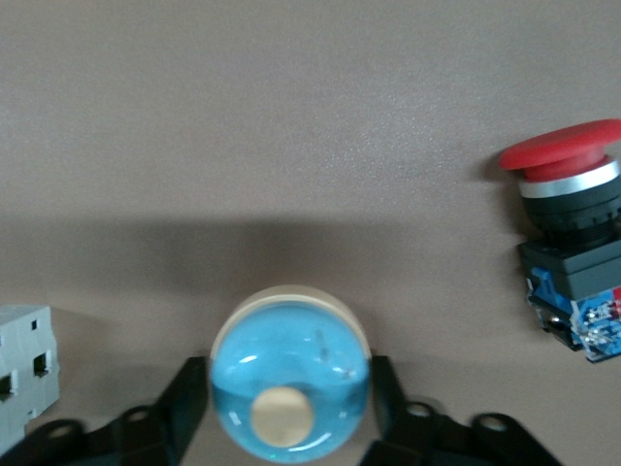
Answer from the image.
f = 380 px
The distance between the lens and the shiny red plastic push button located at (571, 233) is 12.6 cm.
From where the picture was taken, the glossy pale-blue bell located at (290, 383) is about 11.9 cm away.
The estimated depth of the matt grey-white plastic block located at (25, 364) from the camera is 14.3 cm.
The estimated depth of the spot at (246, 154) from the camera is 14.9 cm.
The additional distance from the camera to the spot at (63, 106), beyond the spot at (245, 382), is 2.6 cm.
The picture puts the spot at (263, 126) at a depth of 14.7 cm.
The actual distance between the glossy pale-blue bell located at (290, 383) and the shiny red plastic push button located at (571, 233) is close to 10.7 cm.
